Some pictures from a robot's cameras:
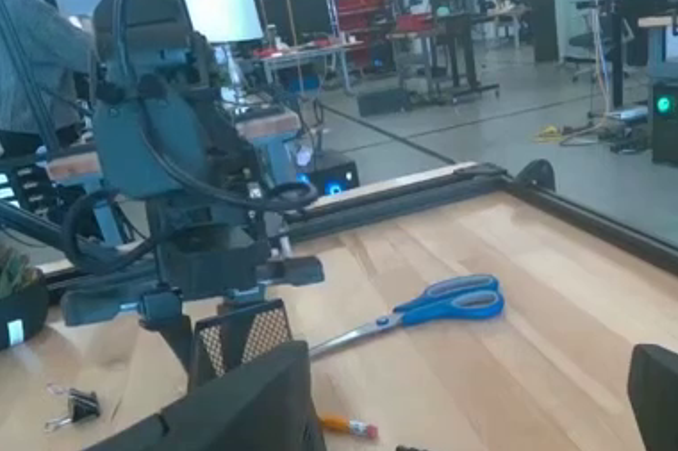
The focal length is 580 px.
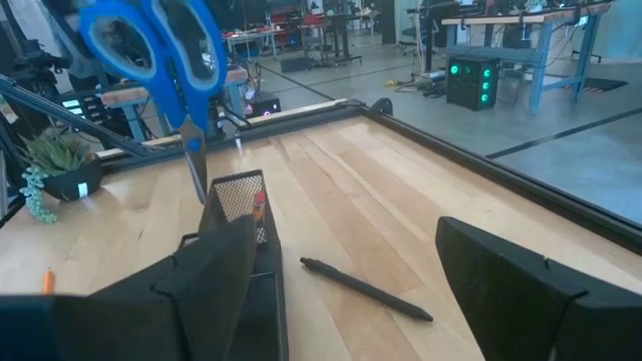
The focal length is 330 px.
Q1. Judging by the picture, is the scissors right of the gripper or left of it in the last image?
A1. Left.

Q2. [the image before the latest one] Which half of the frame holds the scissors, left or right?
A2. Right.

